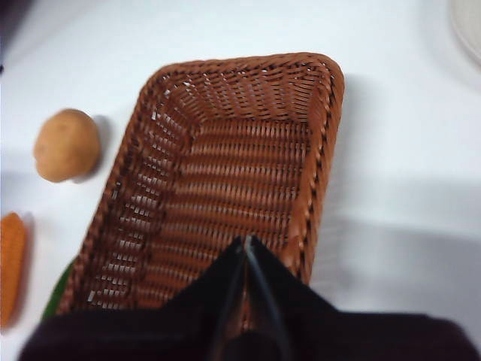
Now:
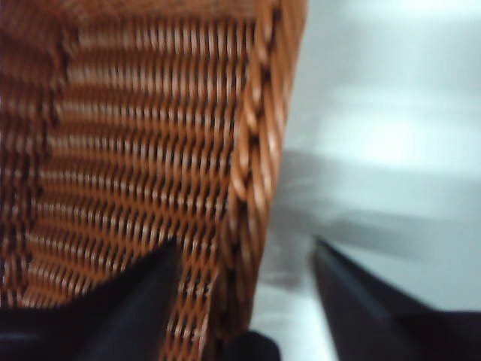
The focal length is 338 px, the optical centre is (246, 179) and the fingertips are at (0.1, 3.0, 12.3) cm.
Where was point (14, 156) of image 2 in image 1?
[155, 192]
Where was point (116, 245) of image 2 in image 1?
[216, 245]
